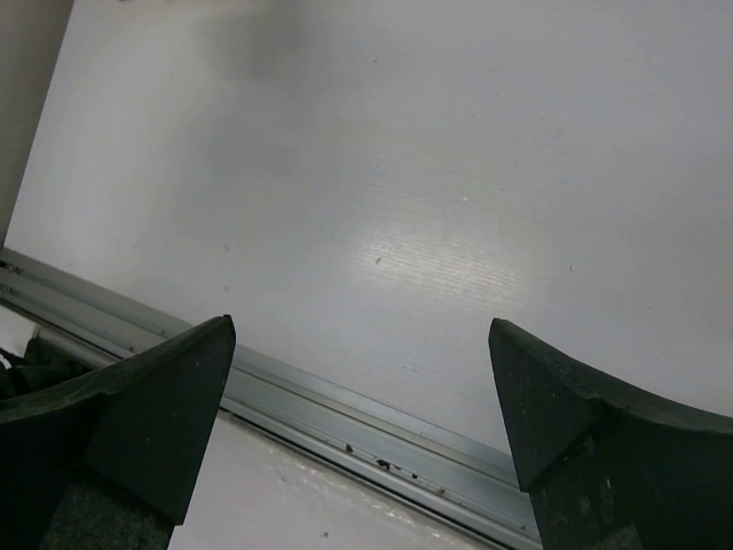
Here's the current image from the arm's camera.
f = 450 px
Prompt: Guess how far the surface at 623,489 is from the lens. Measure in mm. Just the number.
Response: 68

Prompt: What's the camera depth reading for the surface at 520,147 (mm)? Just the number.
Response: 335

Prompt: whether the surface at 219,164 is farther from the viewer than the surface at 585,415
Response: yes

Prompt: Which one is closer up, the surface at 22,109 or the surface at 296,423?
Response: surface at 296,423

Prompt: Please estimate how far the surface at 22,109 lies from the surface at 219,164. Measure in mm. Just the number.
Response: 394

